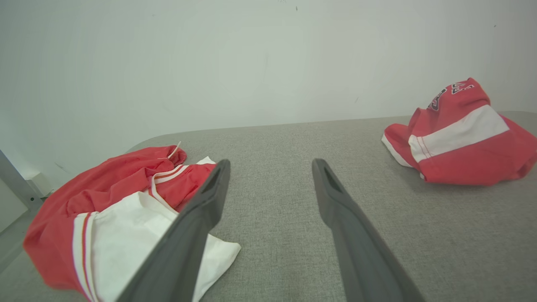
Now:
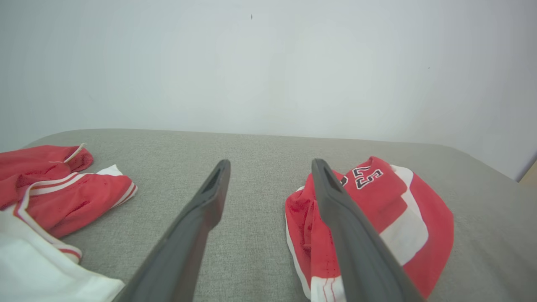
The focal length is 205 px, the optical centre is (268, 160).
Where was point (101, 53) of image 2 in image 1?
[170, 68]
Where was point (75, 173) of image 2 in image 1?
[181, 165]
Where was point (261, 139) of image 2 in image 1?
[321, 124]
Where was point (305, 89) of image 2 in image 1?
[357, 70]
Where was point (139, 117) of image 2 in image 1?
[205, 119]
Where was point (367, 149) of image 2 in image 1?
hidden
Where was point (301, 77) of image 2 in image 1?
[352, 58]
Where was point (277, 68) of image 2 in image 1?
[327, 54]
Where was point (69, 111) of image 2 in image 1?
[149, 121]
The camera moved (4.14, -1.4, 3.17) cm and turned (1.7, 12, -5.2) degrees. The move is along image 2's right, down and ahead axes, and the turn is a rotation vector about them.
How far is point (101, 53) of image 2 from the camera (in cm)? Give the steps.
Match in image 1: (170, 68)
Lens distortion: too large to triangulate
Depth by eye: about 48.4 cm
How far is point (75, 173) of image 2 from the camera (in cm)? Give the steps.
Match in image 1: (181, 165)
Lens distortion: too large to triangulate
Depth by eye: about 23.5 cm
